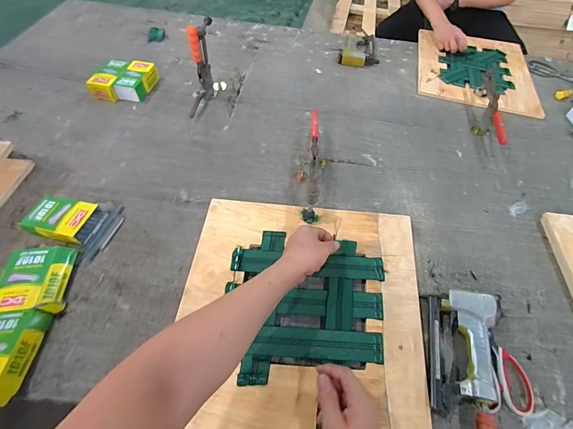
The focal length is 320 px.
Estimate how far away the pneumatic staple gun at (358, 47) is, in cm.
115.6
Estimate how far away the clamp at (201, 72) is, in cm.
85.2
